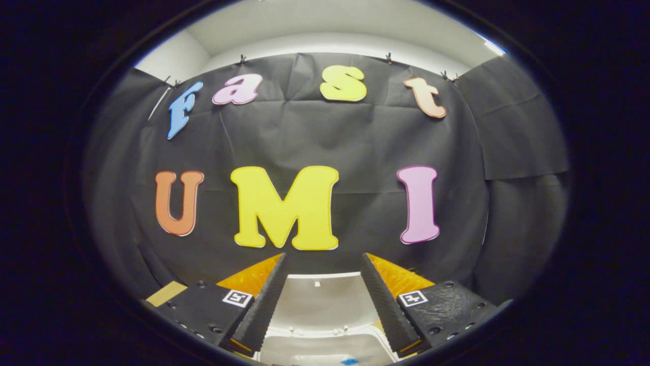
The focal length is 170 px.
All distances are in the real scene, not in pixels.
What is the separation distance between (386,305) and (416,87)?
838 millimetres

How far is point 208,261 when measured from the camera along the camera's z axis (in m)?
0.419

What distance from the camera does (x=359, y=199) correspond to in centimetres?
48.8

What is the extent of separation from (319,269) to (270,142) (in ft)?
1.611

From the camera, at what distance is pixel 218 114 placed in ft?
1.516

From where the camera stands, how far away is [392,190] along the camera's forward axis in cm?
49.2

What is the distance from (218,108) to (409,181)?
0.782 m

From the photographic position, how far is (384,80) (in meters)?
0.536

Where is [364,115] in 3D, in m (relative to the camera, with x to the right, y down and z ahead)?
(0.138, -0.303, 0.524)

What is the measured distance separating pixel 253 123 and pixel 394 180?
1.733 ft

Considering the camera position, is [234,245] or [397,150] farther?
[397,150]

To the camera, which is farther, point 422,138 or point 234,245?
point 422,138

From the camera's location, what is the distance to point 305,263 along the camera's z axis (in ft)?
1.529

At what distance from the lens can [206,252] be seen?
0.422 metres

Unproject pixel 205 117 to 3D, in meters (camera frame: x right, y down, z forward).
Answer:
(-0.487, -0.329, 0.454)

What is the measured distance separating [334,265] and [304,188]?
29.3cm

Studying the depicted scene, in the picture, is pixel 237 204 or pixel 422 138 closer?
pixel 237 204

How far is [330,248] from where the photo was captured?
472 mm

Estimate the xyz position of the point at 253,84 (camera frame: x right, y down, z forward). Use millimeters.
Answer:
(-309, -504, 498)

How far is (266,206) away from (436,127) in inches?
28.37

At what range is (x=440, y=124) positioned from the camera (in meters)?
0.508
